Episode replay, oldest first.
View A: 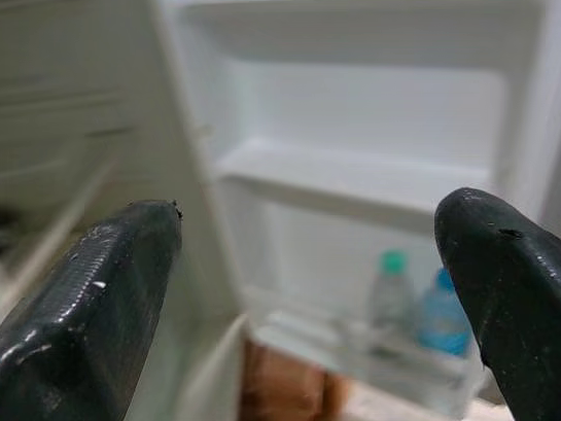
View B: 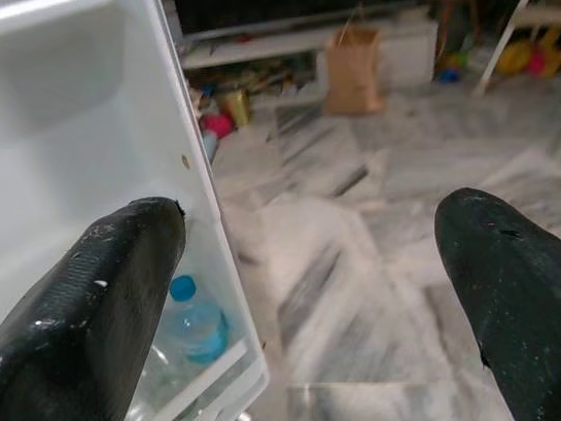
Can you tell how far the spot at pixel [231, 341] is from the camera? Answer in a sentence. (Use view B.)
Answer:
The spot at pixel [231, 341] has a depth from the camera of 53.1 centimeters.
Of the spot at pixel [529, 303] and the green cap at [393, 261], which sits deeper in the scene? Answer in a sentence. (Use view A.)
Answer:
Of the spot at pixel [529, 303] and the green cap at [393, 261], the camera is farther from the green cap at [393, 261].
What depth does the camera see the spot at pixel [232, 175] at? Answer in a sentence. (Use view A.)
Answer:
The spot at pixel [232, 175] has a depth from the camera of 53.0 centimeters.
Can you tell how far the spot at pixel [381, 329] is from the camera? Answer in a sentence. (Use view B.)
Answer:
From the lens, the spot at pixel [381, 329] is about 99.4 centimeters away.
